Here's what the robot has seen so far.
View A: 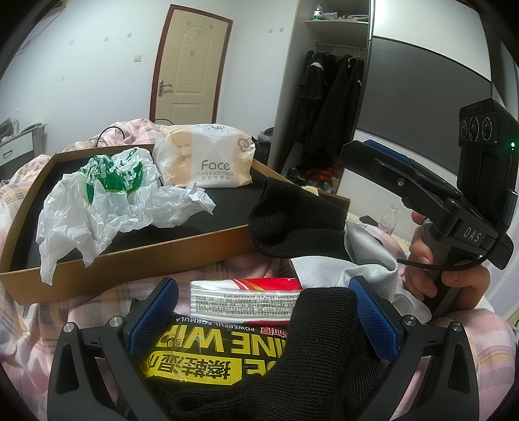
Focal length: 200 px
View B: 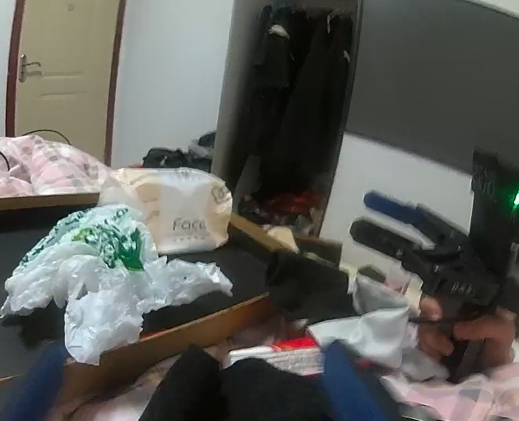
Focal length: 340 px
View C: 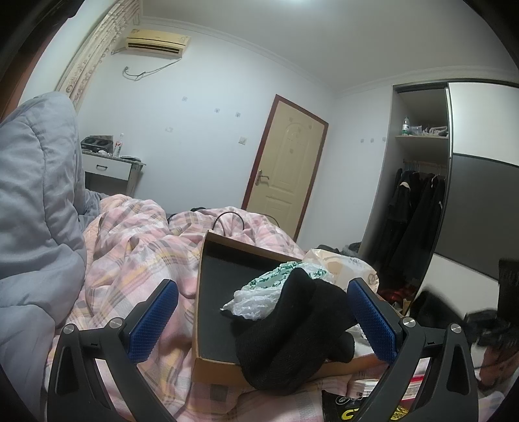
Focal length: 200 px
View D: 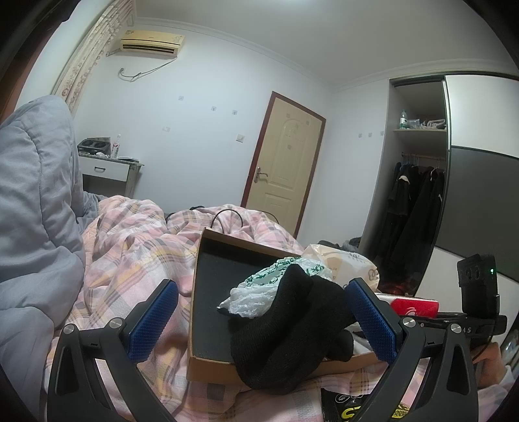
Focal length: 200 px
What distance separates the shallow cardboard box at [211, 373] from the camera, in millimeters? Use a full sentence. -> The distance from the camera to the shallow cardboard box at [211, 373] is 99 mm.
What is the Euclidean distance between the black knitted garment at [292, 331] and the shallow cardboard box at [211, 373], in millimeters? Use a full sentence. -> Between the black knitted garment at [292, 331] and the shallow cardboard box at [211, 373], the distance is 62 mm.
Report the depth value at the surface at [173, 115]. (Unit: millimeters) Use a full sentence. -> The image puts the surface at [173, 115] at a depth of 1792 mm.
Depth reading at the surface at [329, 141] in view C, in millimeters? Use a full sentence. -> The camera's distance to the surface at [329, 141] in view C comes out to 2582 mm.
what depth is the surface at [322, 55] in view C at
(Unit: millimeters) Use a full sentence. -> The distance between the lens and the surface at [322, 55] in view C is 1795 mm.
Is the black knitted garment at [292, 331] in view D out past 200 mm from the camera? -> nope
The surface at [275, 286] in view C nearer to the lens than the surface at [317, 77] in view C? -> yep
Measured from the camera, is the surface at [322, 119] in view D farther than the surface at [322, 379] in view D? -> yep
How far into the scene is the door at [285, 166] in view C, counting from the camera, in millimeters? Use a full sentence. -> The distance between the lens and the door at [285, 166] in view C is 2478 mm.
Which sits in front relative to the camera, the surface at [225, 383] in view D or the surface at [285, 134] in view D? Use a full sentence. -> Measured from the camera, the closer of the surface at [225, 383] in view D and the surface at [285, 134] in view D is the surface at [225, 383] in view D.
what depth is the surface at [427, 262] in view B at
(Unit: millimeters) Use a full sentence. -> The image puts the surface at [427, 262] in view B at a depth of 213 mm.
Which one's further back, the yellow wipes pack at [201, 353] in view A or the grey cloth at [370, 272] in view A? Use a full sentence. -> Of the two, the yellow wipes pack at [201, 353] in view A and the grey cloth at [370, 272] in view A, the farther is the grey cloth.
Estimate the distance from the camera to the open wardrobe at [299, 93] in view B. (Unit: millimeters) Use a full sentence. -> The distance between the lens and the open wardrobe at [299, 93] in view B is 1302 mm.
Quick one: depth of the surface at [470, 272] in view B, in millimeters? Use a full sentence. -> The estimated depth of the surface at [470, 272] in view B from the camera is 206 mm.
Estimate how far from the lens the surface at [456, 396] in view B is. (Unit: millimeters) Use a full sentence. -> In camera coordinates, the surface at [456, 396] in view B has a depth of 178 mm.
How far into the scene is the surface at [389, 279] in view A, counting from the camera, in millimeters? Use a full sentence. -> Measured from the camera, the surface at [389, 279] in view A is 95 mm away.
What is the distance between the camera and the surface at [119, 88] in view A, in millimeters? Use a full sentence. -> The surface at [119, 88] in view A is at a depth of 1276 mm.
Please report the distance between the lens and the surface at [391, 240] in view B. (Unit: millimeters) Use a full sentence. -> The depth of the surface at [391, 240] in view B is 227 mm.
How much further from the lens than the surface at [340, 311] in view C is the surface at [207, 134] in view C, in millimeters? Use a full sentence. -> Seen from the camera, the surface at [207, 134] in view C lies further off than the surface at [340, 311] in view C by about 1905 mm.
